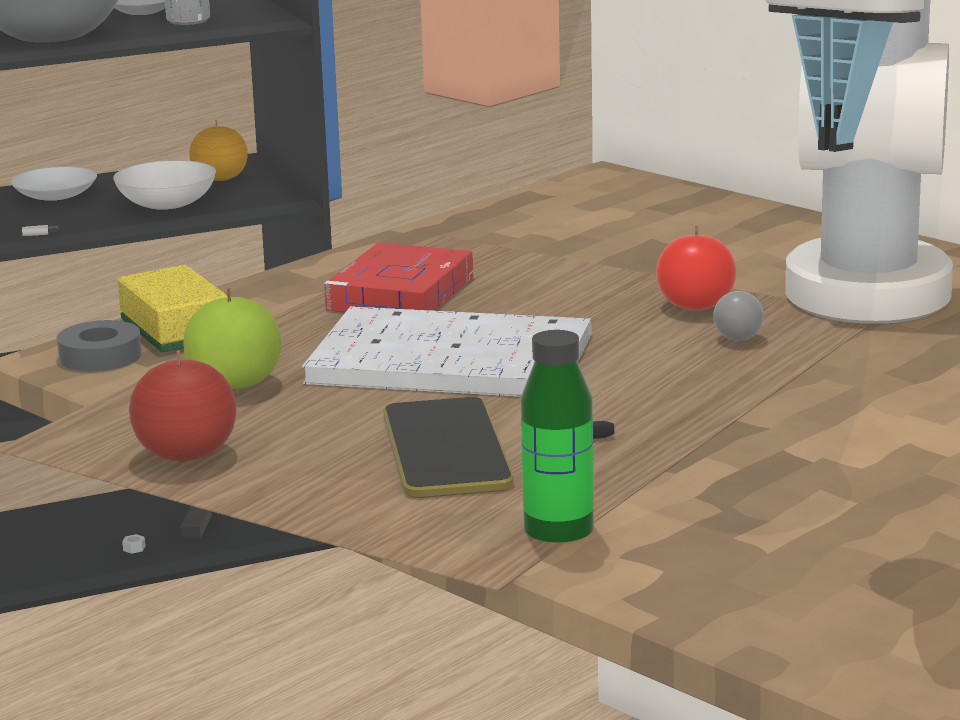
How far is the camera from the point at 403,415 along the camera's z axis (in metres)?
1.643

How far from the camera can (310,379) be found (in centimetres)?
172.8

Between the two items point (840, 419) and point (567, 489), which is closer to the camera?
point (567, 489)

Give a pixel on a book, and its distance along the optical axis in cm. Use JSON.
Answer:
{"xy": [433, 350], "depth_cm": 174.8}

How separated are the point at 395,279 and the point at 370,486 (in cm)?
36.4

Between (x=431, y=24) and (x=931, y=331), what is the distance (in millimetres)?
3341

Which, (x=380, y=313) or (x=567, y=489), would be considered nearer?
(x=567, y=489)

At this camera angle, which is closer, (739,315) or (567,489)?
(567,489)

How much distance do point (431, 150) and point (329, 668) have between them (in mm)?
2200

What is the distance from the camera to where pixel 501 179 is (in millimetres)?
4449

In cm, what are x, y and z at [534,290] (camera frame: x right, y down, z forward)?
(4.7, -5.9, 191.7)

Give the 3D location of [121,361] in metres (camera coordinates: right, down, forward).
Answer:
(-0.284, 0.001, 1.775)

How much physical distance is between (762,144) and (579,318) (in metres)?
0.413

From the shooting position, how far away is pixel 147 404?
156.2 cm

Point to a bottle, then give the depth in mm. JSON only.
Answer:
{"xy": [557, 442], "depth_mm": 1430}

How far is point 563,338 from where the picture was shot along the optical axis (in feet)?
4.684

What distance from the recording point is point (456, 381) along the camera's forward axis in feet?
5.581

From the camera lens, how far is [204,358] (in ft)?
5.540

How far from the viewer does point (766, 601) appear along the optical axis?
1373mm
